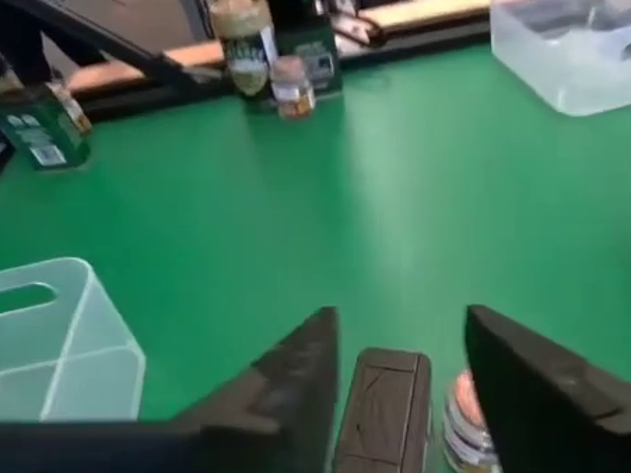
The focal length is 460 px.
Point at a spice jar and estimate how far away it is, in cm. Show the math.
Location: (293, 88)
Edge pixels: (286, 57), (298, 116)
Apparent size = √((298 − 286)² + (116 − 57)²) = 60 px
Actual size ≈ 5.9 cm
Distance from the camera = focal length × actual size / apparent size = 460 × 5.9 / 60 = 45.2 cm
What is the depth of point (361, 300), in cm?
31.1
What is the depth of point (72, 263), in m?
0.261
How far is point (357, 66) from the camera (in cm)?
55.5
